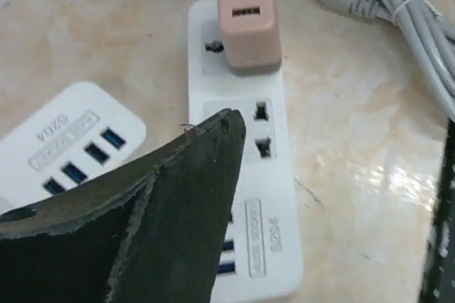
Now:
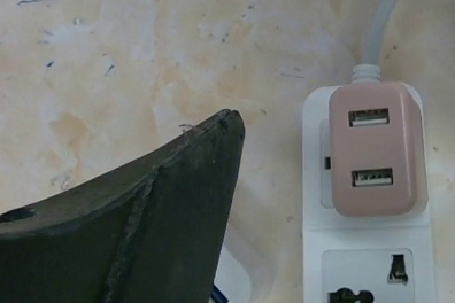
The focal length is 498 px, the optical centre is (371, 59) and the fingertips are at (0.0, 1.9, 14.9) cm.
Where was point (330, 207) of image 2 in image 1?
[209, 75]
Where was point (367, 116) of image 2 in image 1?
out of view
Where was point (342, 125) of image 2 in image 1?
out of view
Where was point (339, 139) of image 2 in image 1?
out of view
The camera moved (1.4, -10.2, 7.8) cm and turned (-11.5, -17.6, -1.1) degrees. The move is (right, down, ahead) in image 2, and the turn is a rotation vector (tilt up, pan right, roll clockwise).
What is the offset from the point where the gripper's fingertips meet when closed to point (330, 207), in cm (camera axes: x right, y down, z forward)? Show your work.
Same point in image 1: (209, 75)
Lens distortion: small
With the camera's turn undone = (209, 75) rotated by (11.5, 17.6, 1.1) degrees = (367, -26)
Disparity in y = -26 − 207 = -233 px
Pixels from centre = -26 − 59 = -85 px
Depth = (focal length × move down − pixels from centre × move ahead) / disparity = (498 × (-10.2) − (-85) × 7.8) / (-233) = (-5079.6 − (-663)) / (-233) = -4416.6 / (-233) = 19.0 cm
Right of the camera = (x − centre x) × depth / focal length = (330 − 371) × 19.0 / 498 = -1.6 cm
Down from the camera = (y − centre y) × depth / focal length = (207 − 59) × 19.0 / 498 = 5.6 cm
Offset = (right, down, depth) − fingertips = (-1.6, 5.6, 19.0) − (0.0, 1.9, 14.9) = (-1.6, 3.7, 4.1) cm
Between the fingers? no
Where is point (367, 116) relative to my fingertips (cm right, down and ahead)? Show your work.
Same point in image 1: out of view, so can't triangulate
Depth by eye ≈ 15.2 cm
Right of the camera = (x − centre x) × depth / focal length = (367 − 371) × 15.2 / 498 = -0.1 cm
Down from the camera = (y − centre y) × depth / focal length = (116 − 59) × 15.2 / 498 = 1.7 cm
Offset = (right, down, depth) − fingertips = (-0.1, 1.7, 15.2) − (0.0, 1.9, 14.9) = (-0.1, -0.2, 0.3) cm
Between the fingers? yes
